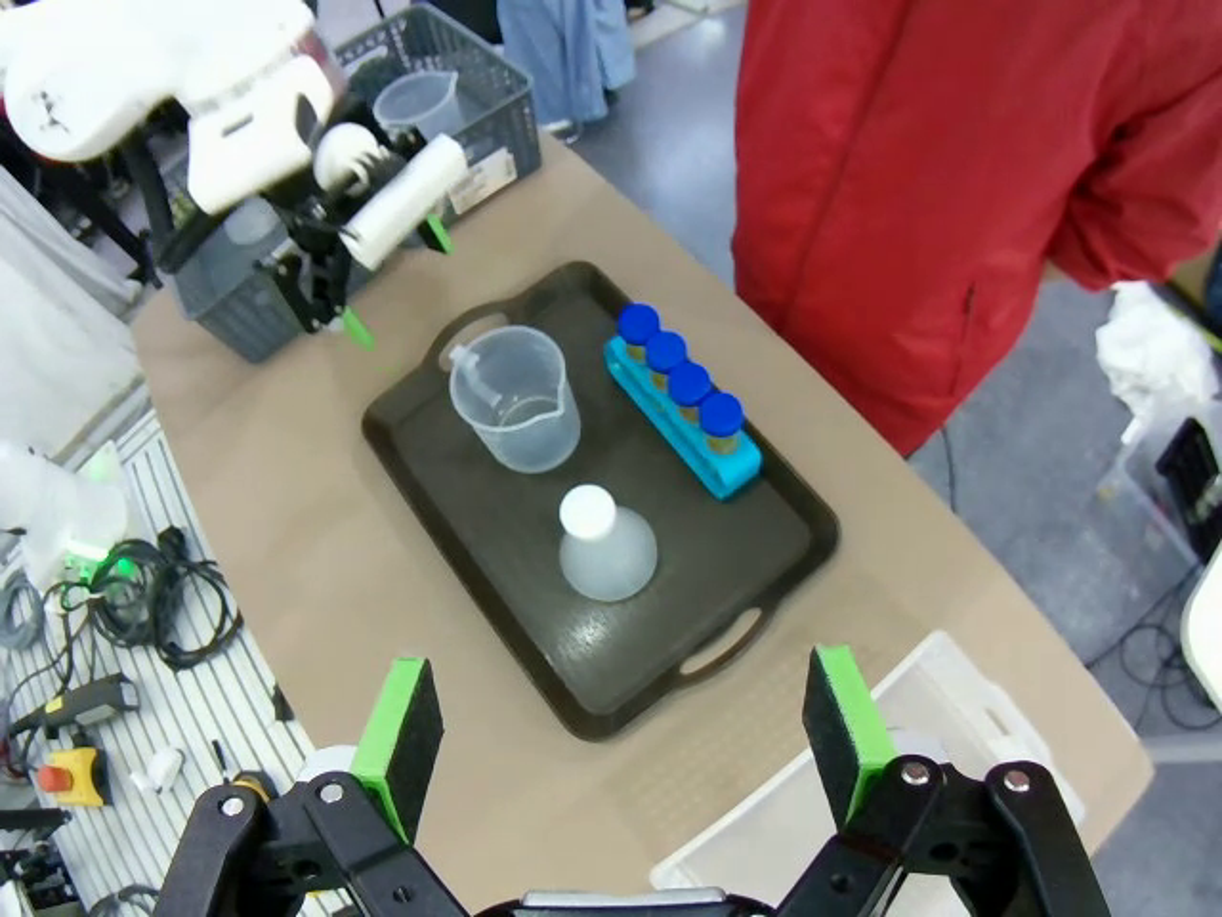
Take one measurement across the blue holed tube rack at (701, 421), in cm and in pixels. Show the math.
Physical span ≈ 16.9 cm
Opposite edges: (619, 323), (751, 478)
Span in the image = √((751 - 619)² + (478 - 323)²) = 204 px
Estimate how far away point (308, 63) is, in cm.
29.6
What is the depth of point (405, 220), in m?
0.328
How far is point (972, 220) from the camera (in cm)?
43.7
